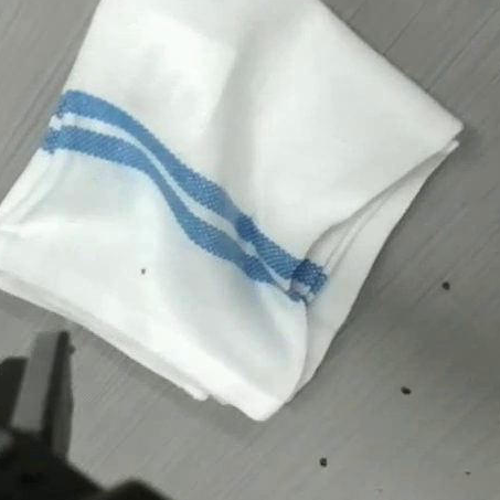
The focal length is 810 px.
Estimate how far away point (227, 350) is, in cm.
37.0
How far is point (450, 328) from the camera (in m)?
0.36
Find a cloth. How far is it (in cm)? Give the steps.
Position in the image: (246, 144)
Endpoints: (64, 91), (373, 262)
Apparent span = √((373 - 64)² + (262 - 91)²) = 353 px
Actual span ≈ 15.1 cm
Depth = focal length · actual span / apparent span = 810 · 15.1 / 353 = 34.6 cm
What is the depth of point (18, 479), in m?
0.11
